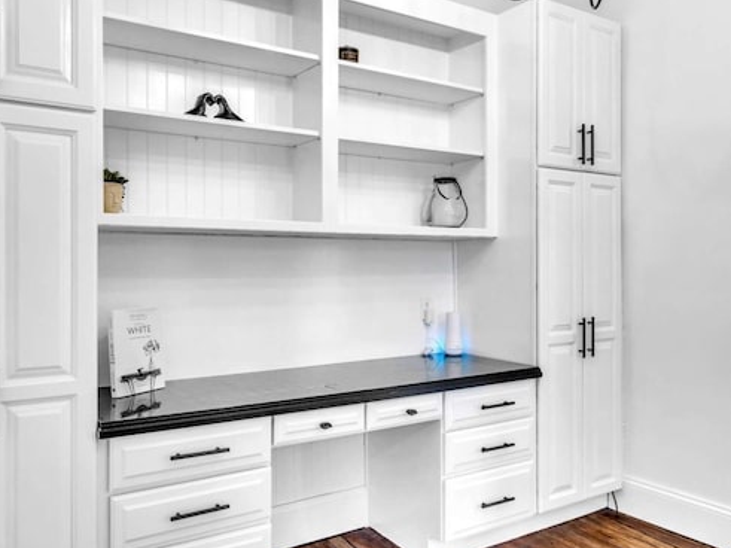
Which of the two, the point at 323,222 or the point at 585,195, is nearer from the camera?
the point at 323,222

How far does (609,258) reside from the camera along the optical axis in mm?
3153

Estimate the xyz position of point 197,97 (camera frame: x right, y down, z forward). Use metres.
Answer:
(-0.71, -0.74, 2.50)

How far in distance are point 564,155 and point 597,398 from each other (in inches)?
48.1

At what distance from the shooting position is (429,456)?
2.66m

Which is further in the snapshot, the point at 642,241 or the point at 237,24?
the point at 642,241

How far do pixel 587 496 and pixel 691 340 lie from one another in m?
0.91

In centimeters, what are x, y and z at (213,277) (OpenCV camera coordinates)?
(-66, 2, 258)

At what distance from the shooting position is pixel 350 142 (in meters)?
2.66

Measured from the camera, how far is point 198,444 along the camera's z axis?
2008 millimetres

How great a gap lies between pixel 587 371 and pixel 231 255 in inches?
72.2

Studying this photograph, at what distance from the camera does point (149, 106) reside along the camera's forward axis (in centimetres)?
240

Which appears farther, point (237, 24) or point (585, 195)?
point (585, 195)

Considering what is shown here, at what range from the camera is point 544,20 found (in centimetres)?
288

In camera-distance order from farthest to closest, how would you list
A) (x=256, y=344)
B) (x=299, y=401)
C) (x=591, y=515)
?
(x=591, y=515)
(x=256, y=344)
(x=299, y=401)

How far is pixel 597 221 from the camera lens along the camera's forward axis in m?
3.10

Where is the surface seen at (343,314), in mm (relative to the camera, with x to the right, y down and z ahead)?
(-111, 198, 2942)

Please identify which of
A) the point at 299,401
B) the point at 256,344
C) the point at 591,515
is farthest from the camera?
the point at 591,515

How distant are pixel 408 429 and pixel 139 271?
1.38 m

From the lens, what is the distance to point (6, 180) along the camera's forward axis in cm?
171

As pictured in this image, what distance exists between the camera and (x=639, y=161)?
124 inches

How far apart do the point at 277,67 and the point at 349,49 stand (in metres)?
0.34

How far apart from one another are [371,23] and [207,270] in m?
1.48
